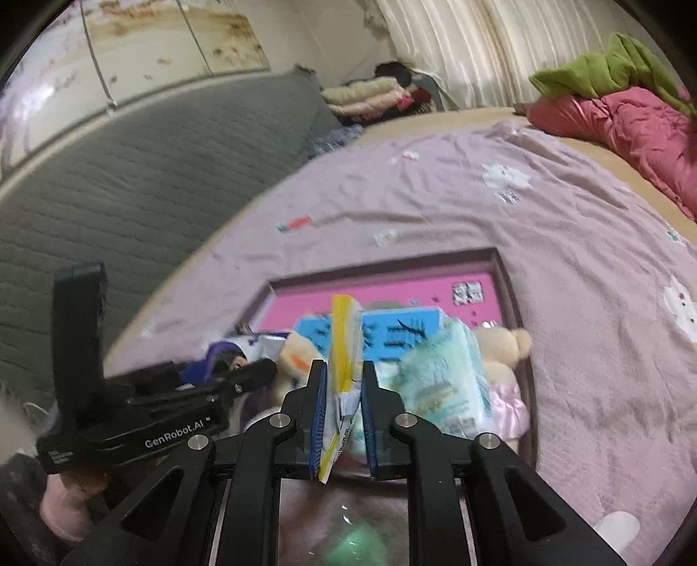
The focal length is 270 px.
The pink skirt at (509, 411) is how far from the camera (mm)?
approximately 119 mm
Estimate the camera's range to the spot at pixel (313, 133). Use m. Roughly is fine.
approximately 1.26 m
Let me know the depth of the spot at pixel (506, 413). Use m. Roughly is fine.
approximately 0.12 m
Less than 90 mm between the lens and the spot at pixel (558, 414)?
no
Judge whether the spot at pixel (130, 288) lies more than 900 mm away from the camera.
no
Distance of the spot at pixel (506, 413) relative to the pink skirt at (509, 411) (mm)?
approximately 3 mm
